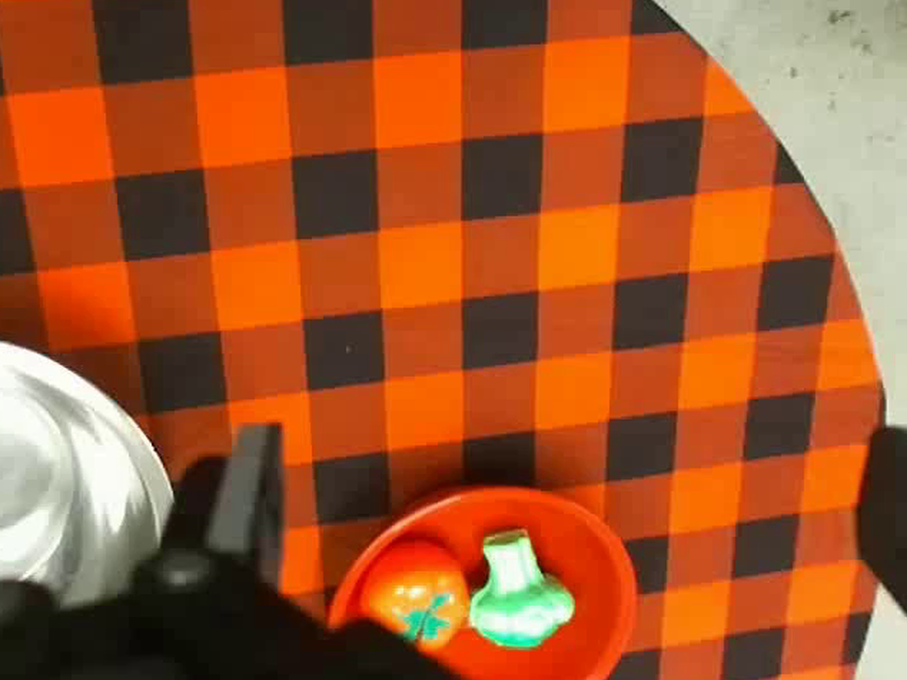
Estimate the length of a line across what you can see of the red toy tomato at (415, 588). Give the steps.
Real size ≈ 5.8 cm
Edge pixels: (375, 563), (465, 619)
Size in the image = √((465 − 375)² + (619 − 563)²) = 106 px
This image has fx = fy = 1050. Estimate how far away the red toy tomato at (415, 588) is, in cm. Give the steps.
Depth = focal length × real size ÷ size in the image = 1050 × 5.8 ÷ 106 = 57.5 cm
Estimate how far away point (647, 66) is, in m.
0.50
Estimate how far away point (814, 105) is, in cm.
131.2
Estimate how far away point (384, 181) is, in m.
0.50
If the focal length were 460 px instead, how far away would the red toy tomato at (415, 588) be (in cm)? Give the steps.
Depth = focal length × real size ÷ size in the image = 460 × 5.8 ÷ 106 = 25.2 cm
